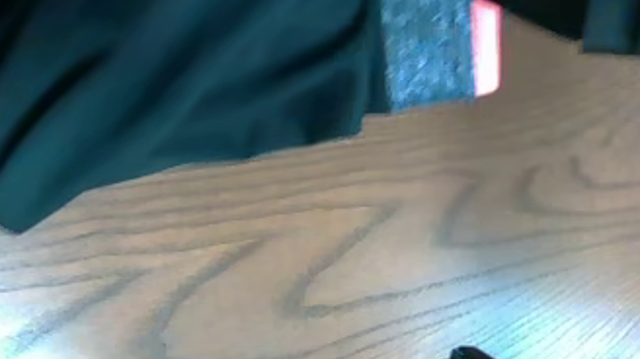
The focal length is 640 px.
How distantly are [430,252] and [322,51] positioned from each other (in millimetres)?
232

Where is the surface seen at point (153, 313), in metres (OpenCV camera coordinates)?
(-0.090, 0.072, 0.333)

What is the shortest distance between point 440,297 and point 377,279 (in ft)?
0.216

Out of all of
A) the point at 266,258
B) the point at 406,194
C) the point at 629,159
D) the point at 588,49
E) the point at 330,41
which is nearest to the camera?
the point at 588,49

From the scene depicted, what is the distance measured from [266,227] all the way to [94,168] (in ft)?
0.475

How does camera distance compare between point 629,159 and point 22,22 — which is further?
point 629,159

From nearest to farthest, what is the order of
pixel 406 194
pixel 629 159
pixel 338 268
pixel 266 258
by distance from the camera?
1. pixel 266 258
2. pixel 338 268
3. pixel 406 194
4. pixel 629 159

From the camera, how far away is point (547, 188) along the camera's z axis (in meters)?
0.562

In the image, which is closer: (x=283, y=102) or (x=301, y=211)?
(x=283, y=102)

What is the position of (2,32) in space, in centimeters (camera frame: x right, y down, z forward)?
(-12.6, -5.9, 23.4)

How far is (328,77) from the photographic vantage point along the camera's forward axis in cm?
28.6

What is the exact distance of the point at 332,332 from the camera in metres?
0.417

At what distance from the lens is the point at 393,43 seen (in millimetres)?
282

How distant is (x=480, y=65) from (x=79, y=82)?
172mm

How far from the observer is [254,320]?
37.7cm

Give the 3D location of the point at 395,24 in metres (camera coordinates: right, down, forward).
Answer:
(0.031, -0.066, 0.278)

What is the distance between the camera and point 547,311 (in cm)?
57.0

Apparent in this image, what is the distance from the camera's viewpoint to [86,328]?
12.16 inches

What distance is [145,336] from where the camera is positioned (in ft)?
1.085

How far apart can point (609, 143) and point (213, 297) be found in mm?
425

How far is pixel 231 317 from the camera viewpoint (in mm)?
365

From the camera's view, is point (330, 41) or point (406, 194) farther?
point (406, 194)
